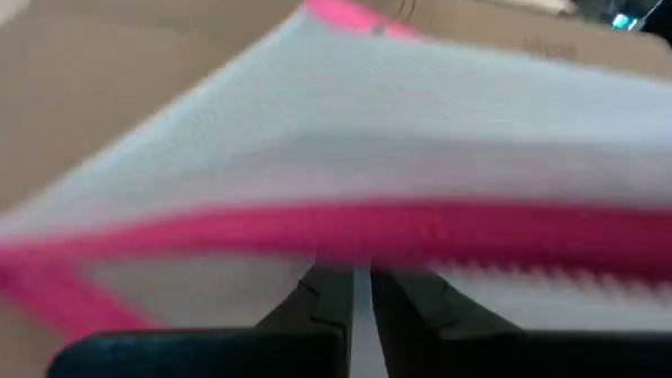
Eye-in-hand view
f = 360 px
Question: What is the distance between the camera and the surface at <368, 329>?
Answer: 0.161 meters

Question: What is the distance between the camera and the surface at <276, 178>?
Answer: 0.178 meters

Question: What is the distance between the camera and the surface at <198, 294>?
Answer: 0.151 meters

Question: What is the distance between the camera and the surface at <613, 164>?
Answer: 0.166 meters

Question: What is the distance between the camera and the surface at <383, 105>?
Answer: 0.176 meters

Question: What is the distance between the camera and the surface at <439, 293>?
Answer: 0.069 meters

